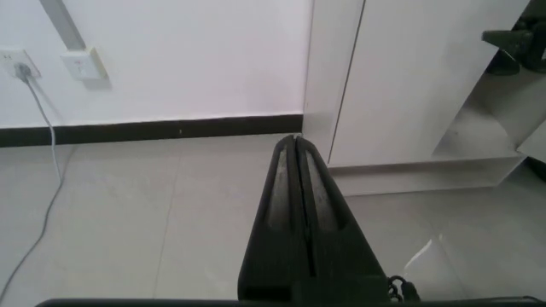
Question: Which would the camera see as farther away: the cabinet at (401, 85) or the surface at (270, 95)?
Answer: Farther: the surface at (270, 95)

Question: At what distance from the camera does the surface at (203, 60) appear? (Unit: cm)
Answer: It's 62 cm away.

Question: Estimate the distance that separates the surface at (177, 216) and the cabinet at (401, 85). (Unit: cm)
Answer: Just about 52 cm.

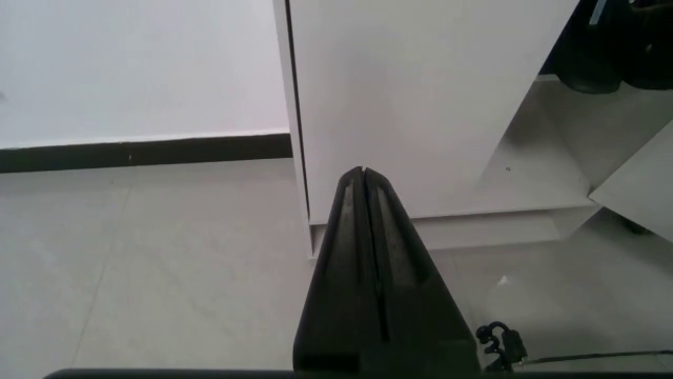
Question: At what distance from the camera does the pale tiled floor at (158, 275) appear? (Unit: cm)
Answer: It's 56 cm away.

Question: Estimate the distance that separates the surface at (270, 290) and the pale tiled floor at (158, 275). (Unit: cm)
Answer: Just about 19 cm.

